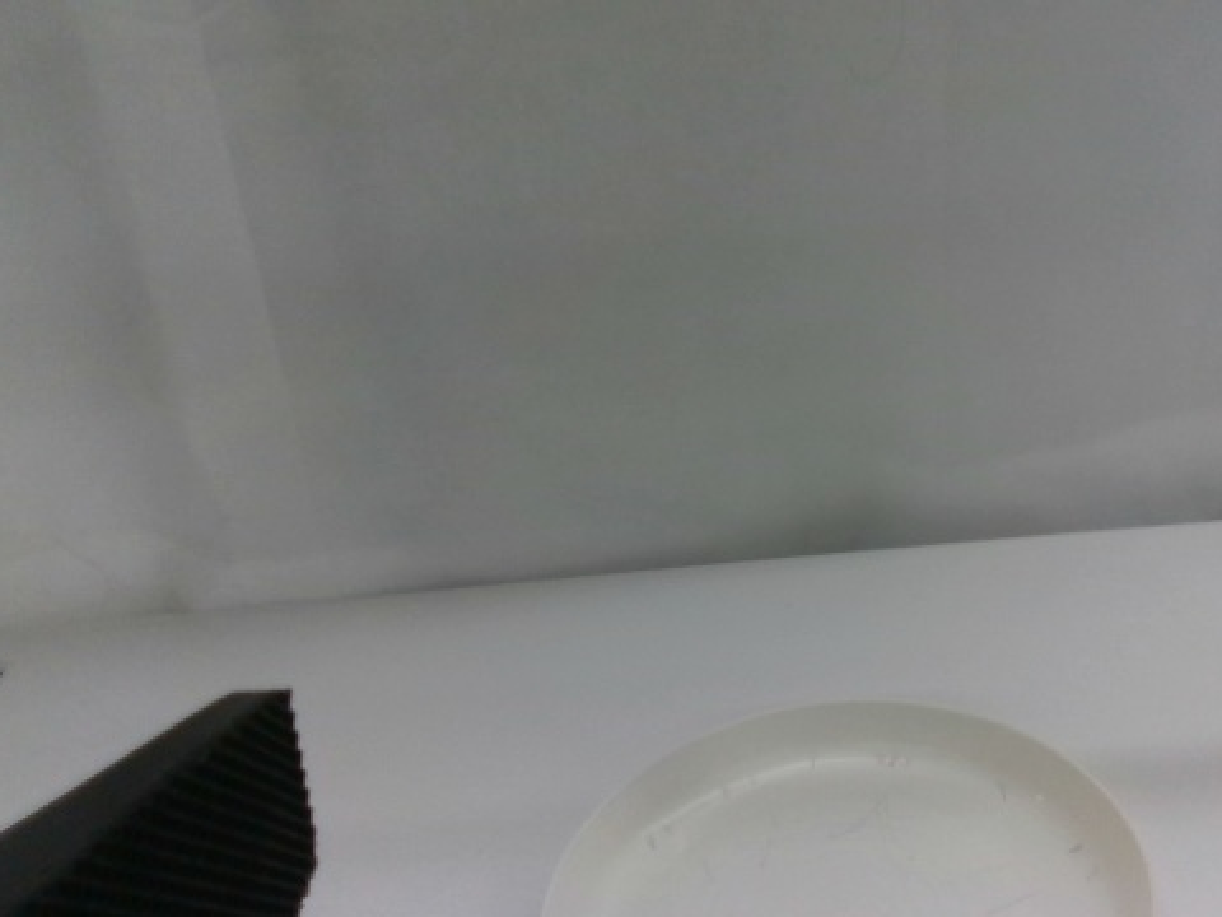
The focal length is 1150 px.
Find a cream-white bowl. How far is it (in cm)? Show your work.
Pixel: (859, 816)
Edge pixels: (599, 810), (1118, 810)
Size in pixels = 1118 - 599 = 519 px
Physical size ~ 17.1 cm
Depth = focal length * physical size / size in pixels = 1150 * 17.1 / 519 = 37.9 cm
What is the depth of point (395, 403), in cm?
59.6
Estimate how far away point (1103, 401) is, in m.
0.604
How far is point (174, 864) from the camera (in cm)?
9.6
